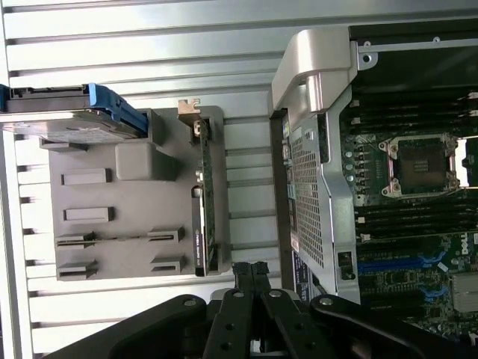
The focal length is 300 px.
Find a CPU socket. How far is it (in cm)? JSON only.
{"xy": [420, 161], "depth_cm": 35.1}
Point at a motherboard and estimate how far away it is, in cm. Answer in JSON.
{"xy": [408, 143], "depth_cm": 35.1}
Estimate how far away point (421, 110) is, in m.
0.350
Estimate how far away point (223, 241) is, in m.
0.363
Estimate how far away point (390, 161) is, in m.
0.348
